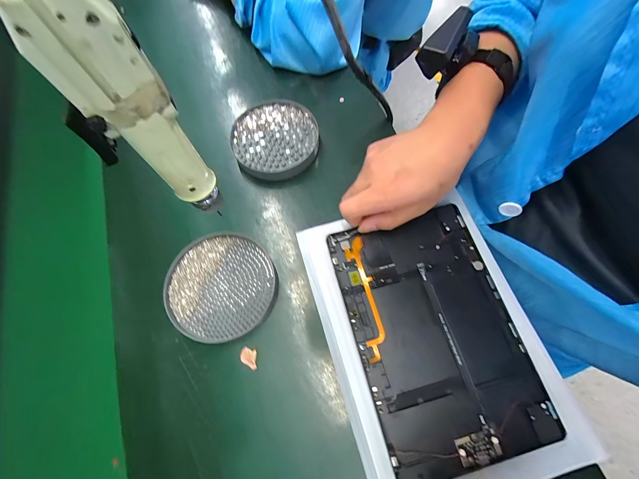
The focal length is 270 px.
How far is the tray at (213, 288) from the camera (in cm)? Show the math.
Opposite edges: (163, 288), (277, 288)
Real size: about 12.4 cm
Apparent size = 277 - 163 = 114 px
Distance from the camera = focal length * real size / apparent size = 270 * 12.4 / 114 = 29.4 cm
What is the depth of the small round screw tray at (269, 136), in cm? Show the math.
Opposite edges: (230, 140), (319, 140)
Real size: about 12.0 cm
Apparent size = 319 - 230 = 89 px
Distance from the camera = focal length * real size / apparent size = 270 * 12.0 / 89 = 36.4 cm
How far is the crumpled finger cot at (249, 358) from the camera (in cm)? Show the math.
Opposite edges: (250, 348), (250, 369)
Real size: about 2.1 cm
Apparent size = 369 - 348 = 21 px
Distance from the camera = focal length * real size / apparent size = 270 * 2.1 / 21 = 27.0 cm
